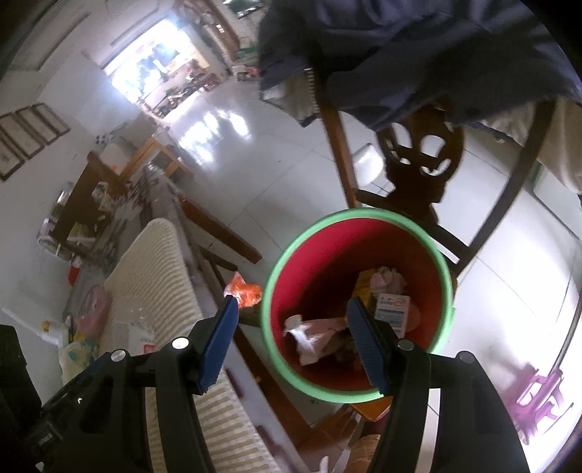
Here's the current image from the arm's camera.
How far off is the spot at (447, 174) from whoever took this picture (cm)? Approximately 29.0 cm.
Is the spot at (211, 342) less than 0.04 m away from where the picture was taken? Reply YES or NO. NO.
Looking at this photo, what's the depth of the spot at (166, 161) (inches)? Approximately 70.3 in.
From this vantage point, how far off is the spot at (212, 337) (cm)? Approximately 7.8 cm.
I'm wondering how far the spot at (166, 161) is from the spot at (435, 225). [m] Approximately 2.172 m.
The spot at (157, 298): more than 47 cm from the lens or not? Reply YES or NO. NO.
